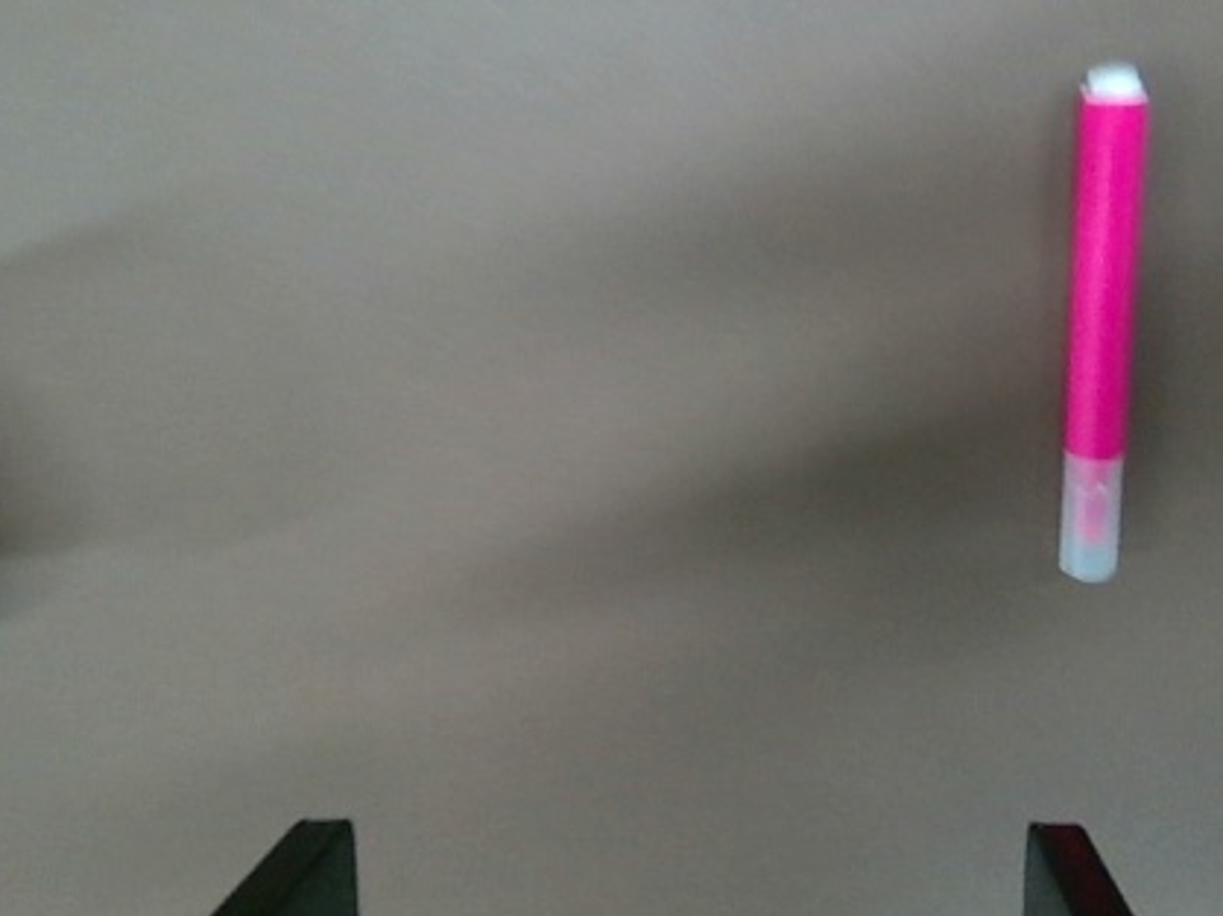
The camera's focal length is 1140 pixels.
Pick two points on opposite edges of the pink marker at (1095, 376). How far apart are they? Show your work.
Physical span: about 13.6 cm
Opposite edges: (1081, 580), (1117, 67)
Apparent span = sqrt((1117 - 1081)^2 + (580 - 67)^2) = 514 px
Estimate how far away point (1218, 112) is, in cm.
27.8
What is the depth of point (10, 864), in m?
0.35
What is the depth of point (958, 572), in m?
0.32
